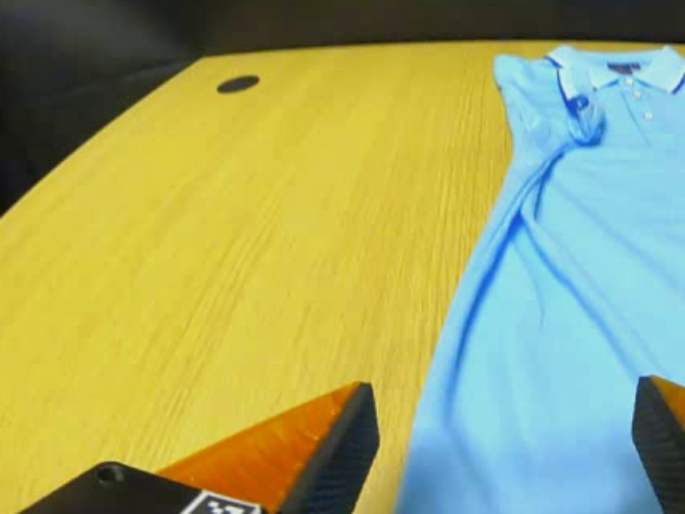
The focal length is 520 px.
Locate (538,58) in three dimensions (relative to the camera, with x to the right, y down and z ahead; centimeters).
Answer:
(21.8, -26.1, 51.4)

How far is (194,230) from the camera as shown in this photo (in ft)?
1.13

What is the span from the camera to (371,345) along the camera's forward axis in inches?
9.60

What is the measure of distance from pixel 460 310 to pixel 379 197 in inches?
5.02

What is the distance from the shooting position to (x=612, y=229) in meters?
0.26

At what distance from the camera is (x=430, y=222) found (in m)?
0.31

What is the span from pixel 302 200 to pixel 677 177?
26.0 centimetres

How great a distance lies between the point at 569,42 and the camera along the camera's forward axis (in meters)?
0.54

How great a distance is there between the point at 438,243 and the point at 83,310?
232 millimetres

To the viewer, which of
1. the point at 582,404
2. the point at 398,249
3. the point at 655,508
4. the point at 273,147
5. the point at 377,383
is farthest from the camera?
the point at 273,147

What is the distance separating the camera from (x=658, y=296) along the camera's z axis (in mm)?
215

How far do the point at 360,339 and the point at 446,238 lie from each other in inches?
3.56

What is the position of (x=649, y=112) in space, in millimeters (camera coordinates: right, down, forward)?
(255, -137, 357)

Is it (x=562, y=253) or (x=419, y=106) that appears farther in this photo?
(x=419, y=106)

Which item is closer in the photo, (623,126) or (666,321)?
(666,321)

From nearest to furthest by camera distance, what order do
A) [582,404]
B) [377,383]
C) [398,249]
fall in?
1. [582,404]
2. [377,383]
3. [398,249]

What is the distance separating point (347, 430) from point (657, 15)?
2.131 feet

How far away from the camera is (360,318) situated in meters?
0.26

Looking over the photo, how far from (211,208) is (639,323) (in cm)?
29.0

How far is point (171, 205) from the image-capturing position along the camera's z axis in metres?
0.38

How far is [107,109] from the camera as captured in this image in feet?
2.41

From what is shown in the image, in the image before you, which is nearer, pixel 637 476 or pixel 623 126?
pixel 637 476

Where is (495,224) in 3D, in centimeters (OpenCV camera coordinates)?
(8.6, -2.1, 27.9)
